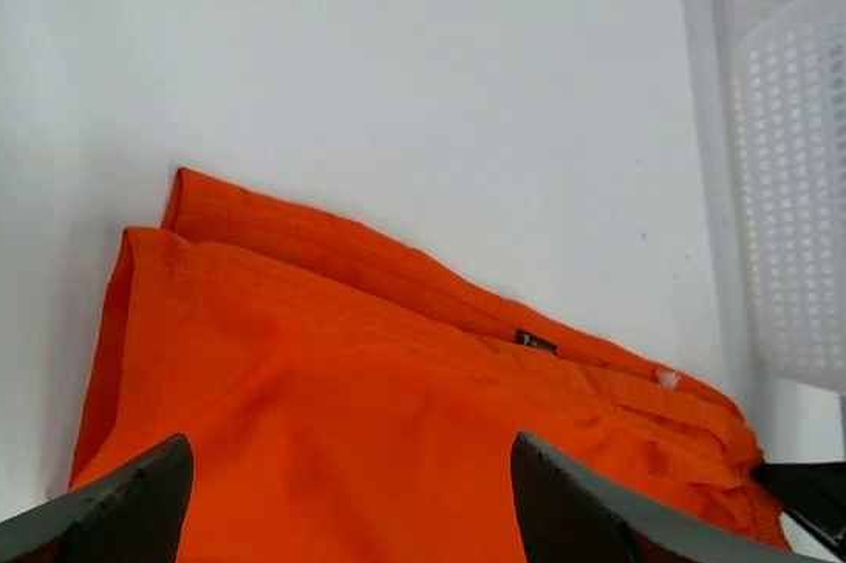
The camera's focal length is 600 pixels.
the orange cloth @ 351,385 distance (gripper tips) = 12.6 cm.
